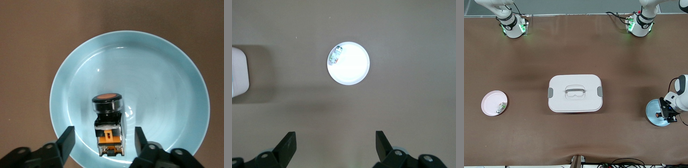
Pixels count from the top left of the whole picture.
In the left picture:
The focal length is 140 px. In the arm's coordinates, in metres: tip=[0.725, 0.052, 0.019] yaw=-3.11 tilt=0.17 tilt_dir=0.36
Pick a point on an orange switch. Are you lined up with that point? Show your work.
Orange switch: pixel (107, 122)
Going straight down, the gripper lands at: (104, 136)
Offset right in the picture ≈ 0.008 m
Offset up in the picture ≈ 0.027 m
Picture right, in the arm's axes = (cos(yaw), sin(yaw)) = (cos(-3.11), sin(-3.11)) = (-1.000, -0.032)
Picture up, in the arm's axes = (-sin(yaw), cos(yaw)) = (0.032, -1.000)
Move = offset right × picture right + offset up × picture up = 0.008 × (-1.000, -0.032) + 0.027 × (0.032, -1.000) = (-0.007, -0.027) m
Goal = tip + move = (0.725, 0.052) + (-0.007, -0.027) = (0.718, 0.025) m
Length of the move = √((-0.007)² + (-0.027)²) = 0.028 m
Lined up (within 0.02 m)? 0.028 ≥ 0.02, so no
